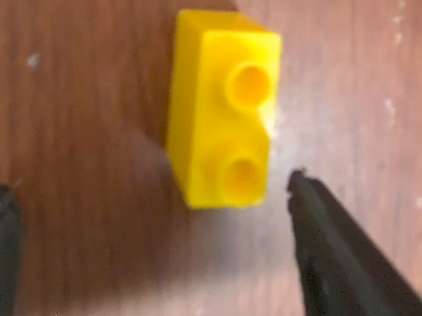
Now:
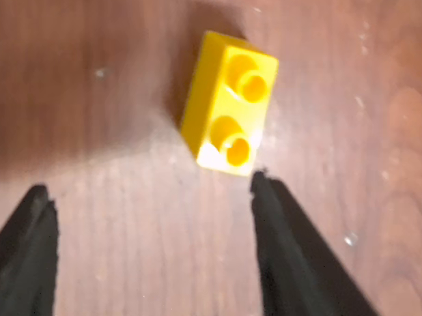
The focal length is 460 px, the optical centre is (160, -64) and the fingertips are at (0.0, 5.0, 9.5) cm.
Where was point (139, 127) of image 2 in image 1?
[88, 138]
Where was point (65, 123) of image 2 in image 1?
out of view
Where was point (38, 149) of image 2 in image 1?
out of view
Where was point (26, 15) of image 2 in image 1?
out of view
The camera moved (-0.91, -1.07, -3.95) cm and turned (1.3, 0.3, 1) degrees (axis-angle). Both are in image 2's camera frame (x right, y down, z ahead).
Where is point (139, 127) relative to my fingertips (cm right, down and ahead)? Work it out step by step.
Match in image 1: (88, 138)
Lens distortion: small
Corrected for the turn = (88, 138) rotated by (-1.3, -0.3, -1) degrees = (88, 152)
Parallax in x = 88 − 139 = -51 px
Pixels from centre = 88 − 160 = -72 px
Depth = (focal length × move right − pixels from centre × move ahead) / parallax = (460 × (-0.91) − (-72) × (-3.95)) / (-51) = (-418.6 − 284.4) / (-51) = -703 / (-51) = 13.8 cm
Right of the camera ≈ -0.6 cm
Down from the camera ≈ 5.4 cm
From the fingertips = (right, down, depth) − fingertips = (-0.6, 5.4, 13.8) − (0.0, 5.0, 9.5) = (-0.6, 0.4, 4.3) cm
Would closing now pinch that exact spot? no
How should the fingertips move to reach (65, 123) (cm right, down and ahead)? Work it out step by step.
Match in image 1: out of view, so can't triangulate
Depth by eye ≈ 13.3 cm
Right of the camera ≈ -2.7 cm
Down from the camera ≈ 5.0 cm
From the fingertips = (right, down, depth) − fingertips = (-2.7, 5.0, 13.3) − (0.0, 5.0, 9.5) = (-2.7, 0.0, 3.8) cm
Would closing now pinch that exact spot? no
